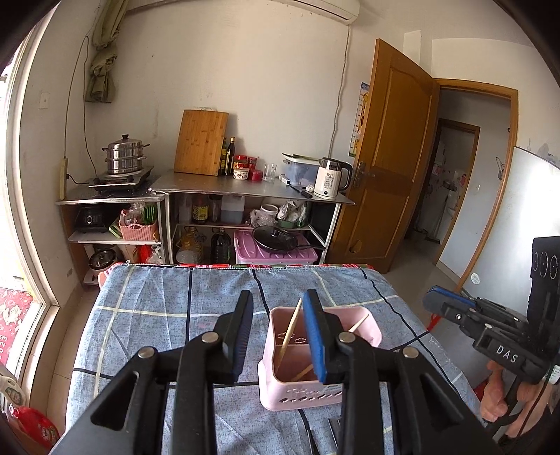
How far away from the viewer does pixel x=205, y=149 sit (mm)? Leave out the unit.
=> 1256
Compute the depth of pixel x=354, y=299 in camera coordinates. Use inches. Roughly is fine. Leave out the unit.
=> 20
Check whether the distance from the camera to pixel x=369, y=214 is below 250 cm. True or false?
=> True
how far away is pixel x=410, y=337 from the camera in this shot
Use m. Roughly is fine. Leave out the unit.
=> 0.40
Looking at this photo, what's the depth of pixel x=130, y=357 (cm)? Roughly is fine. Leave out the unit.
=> 26
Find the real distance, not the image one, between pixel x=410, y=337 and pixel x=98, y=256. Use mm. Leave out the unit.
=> 1655
